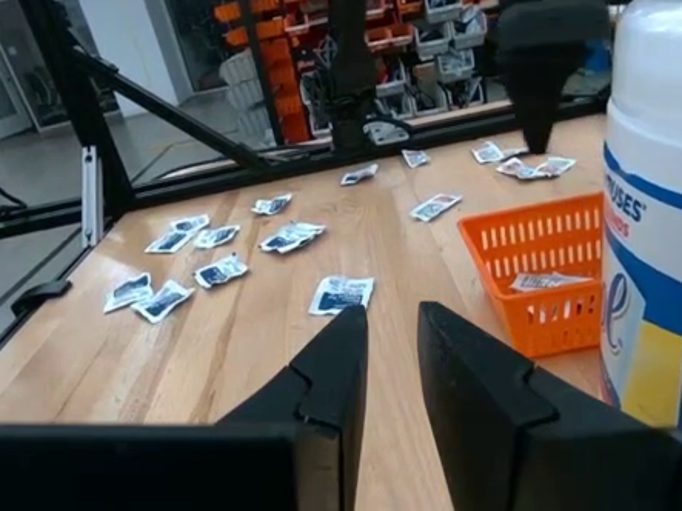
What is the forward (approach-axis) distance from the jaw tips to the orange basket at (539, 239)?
Approximately 25cm.
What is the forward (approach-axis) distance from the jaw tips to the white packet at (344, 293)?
Approximately 28cm.
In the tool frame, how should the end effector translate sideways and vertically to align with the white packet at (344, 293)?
1cm left and 14cm down.
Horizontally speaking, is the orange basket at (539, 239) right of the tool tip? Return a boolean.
true
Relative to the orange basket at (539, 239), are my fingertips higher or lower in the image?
Lower.
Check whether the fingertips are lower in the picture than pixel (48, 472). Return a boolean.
False.
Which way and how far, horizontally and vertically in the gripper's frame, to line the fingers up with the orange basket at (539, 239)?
14cm right and 8cm down.
